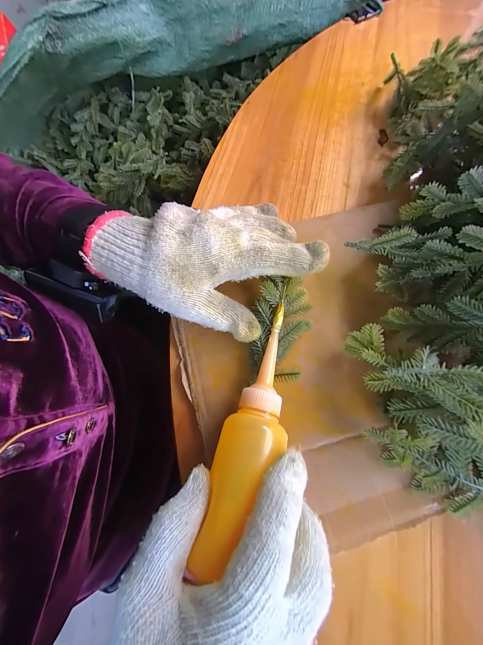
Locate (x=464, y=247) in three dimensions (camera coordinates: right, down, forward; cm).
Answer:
(16.6, -5.6, 18.5)

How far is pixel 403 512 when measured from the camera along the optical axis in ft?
0.593

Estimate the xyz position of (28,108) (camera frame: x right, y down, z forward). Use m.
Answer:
(-0.390, -0.391, 0.453)

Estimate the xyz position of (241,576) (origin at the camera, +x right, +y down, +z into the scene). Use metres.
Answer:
(0.000, 0.105, 0.102)

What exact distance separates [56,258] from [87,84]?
1.697ft

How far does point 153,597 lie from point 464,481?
209mm

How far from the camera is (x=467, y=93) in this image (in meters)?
0.238

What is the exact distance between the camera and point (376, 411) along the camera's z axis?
20.0cm

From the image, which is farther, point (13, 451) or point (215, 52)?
point (215, 52)

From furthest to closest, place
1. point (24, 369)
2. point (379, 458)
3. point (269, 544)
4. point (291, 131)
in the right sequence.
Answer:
1. point (291, 131)
2. point (379, 458)
3. point (24, 369)
4. point (269, 544)

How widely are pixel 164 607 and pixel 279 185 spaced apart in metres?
0.339

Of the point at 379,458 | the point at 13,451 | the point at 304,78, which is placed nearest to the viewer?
the point at 13,451

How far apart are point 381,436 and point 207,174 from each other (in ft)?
1.024

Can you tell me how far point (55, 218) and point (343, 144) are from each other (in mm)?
323

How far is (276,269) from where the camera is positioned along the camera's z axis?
18.6 centimetres

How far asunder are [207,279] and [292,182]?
0.182 m

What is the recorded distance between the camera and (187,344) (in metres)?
0.219

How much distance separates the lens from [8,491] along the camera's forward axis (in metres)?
0.143

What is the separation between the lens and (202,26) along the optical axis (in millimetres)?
416

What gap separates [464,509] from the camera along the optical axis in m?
0.166

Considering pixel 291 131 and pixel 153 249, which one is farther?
pixel 291 131

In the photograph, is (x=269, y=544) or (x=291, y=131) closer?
(x=269, y=544)

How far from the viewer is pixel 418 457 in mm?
182
